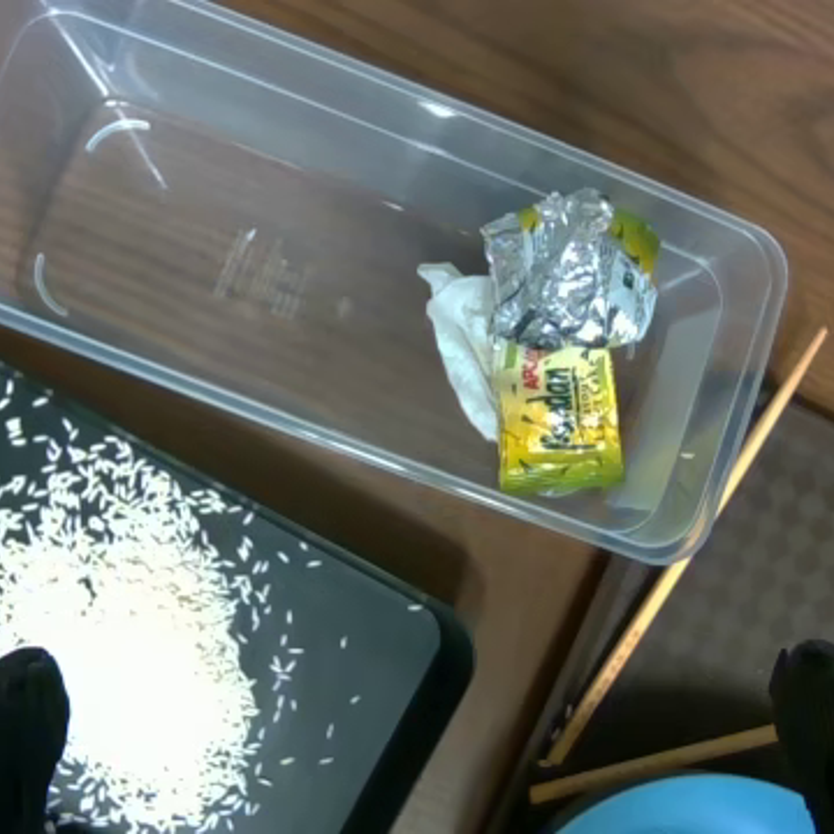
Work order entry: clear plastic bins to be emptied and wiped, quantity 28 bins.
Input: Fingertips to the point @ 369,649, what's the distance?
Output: Approximately 26.2 cm
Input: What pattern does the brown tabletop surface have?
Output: It has a wood grain pattern with darker streaks.
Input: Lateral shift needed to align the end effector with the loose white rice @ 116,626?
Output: 13.6 cm to the left
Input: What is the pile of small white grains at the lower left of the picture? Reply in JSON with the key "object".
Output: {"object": "rice"}
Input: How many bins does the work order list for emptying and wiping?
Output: The work order lists 28 bins.
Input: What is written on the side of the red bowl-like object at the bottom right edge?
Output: The round object at the bottom right edge is blue, not red, and no writing is visible on it.
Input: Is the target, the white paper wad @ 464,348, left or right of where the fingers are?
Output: Right
